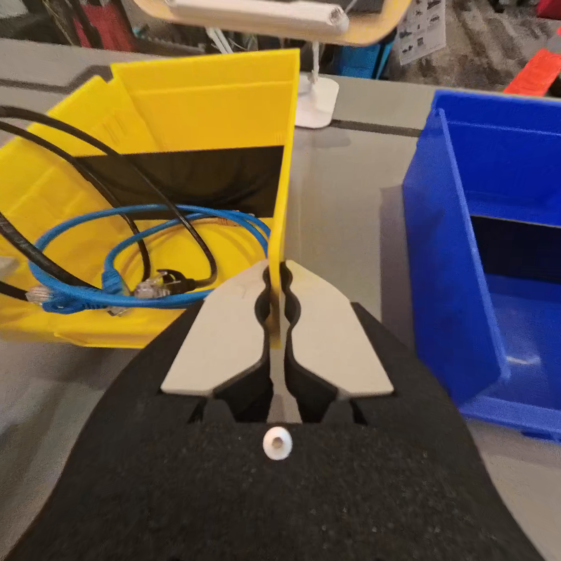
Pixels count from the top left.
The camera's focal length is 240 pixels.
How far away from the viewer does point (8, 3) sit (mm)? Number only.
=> 759
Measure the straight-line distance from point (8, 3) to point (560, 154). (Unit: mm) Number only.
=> 1493
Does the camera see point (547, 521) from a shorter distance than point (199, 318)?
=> Nope.
